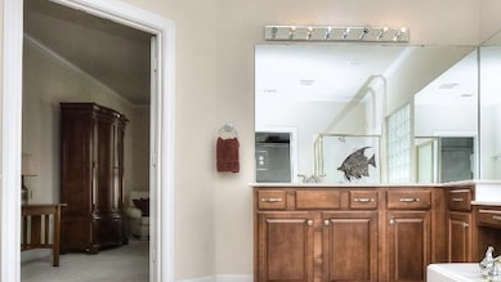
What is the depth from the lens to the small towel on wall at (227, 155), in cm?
326.2
